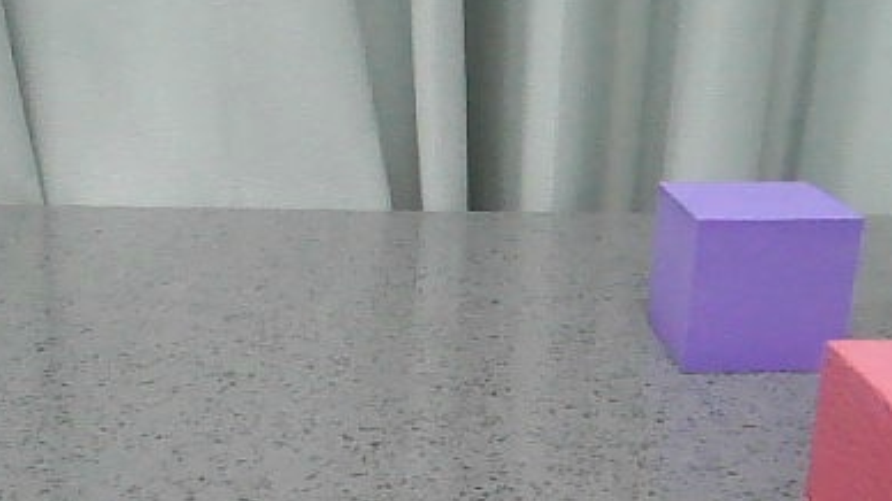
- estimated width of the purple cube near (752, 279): 3.1 inches
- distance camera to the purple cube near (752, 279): 16.1 inches
